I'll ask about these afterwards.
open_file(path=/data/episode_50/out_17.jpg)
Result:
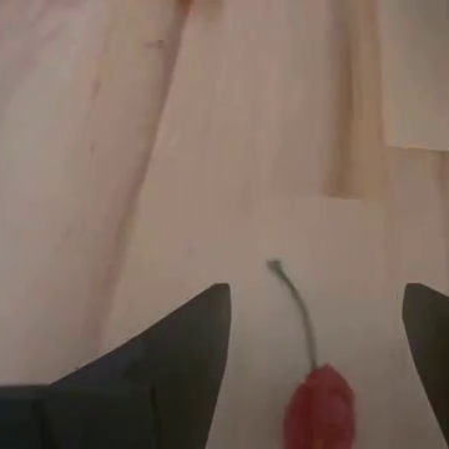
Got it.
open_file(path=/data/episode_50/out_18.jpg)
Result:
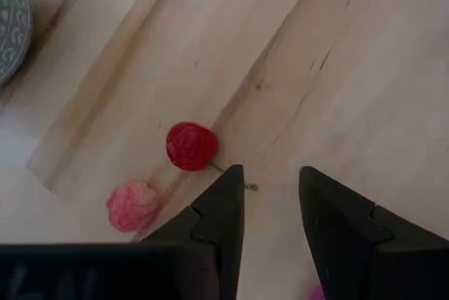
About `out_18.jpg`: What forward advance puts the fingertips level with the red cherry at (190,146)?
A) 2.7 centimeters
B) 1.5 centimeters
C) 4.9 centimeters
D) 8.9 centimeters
C
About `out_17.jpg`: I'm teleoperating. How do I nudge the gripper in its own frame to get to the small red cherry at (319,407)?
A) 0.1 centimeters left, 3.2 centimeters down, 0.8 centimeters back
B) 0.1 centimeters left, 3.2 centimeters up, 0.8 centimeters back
A
